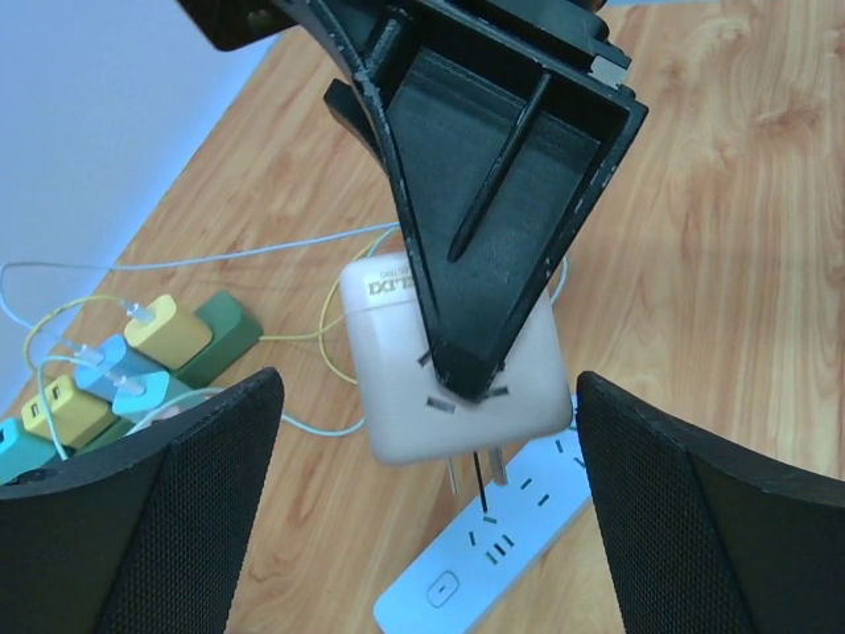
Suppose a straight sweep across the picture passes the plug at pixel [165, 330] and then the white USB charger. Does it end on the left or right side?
Right
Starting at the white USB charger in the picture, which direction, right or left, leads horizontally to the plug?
Left
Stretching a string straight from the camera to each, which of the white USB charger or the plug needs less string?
The white USB charger
